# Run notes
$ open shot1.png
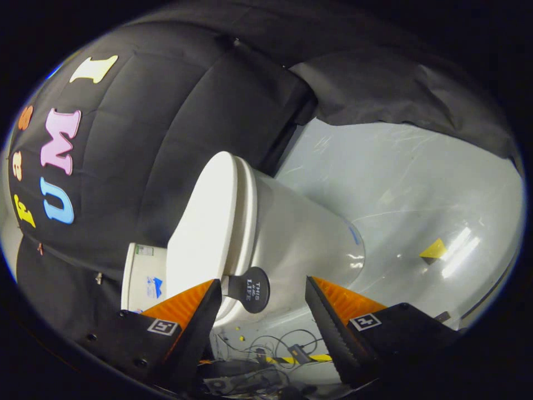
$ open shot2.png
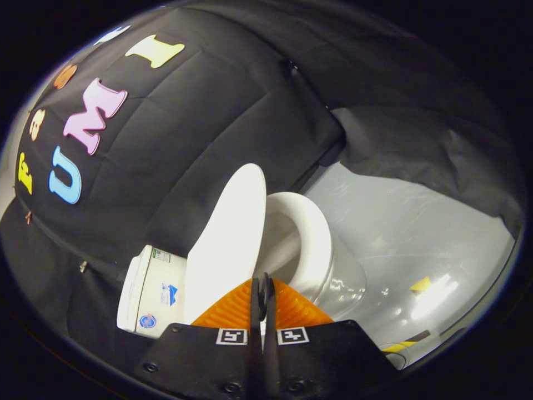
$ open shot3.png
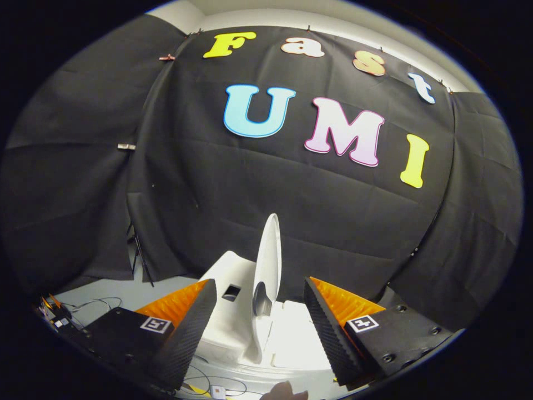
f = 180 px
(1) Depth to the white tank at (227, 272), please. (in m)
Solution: 0.528
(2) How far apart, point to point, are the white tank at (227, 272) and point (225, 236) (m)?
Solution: 0.504
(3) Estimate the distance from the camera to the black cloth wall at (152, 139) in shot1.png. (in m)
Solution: 0.655
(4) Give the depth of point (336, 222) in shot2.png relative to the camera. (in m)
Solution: 0.848
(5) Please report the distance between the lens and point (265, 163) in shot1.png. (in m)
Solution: 1.069
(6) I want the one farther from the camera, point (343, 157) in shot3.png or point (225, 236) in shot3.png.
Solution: point (225, 236) in shot3.png
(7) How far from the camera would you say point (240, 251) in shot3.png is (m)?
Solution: 1.035
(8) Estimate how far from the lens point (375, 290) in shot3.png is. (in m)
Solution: 0.956
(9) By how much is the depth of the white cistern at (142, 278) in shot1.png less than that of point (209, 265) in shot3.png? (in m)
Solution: 0.680
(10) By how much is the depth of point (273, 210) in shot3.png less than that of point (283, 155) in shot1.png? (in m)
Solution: 0.170
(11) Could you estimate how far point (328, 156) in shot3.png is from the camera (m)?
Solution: 0.815
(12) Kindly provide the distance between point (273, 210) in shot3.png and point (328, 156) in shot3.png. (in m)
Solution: 0.423
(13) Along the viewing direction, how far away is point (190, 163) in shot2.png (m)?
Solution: 0.783
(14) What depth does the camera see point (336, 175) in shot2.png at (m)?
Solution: 1.050
